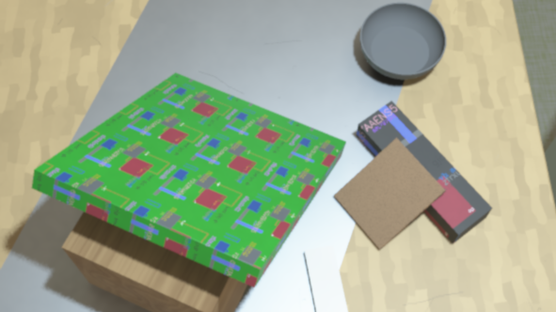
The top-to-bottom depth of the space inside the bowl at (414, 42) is 22 mm.
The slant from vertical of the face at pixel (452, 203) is 90°.
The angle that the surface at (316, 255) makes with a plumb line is 90°.
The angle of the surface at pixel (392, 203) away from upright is 66°.
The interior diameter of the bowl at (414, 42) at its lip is 80 mm.
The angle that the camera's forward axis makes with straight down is 25°.
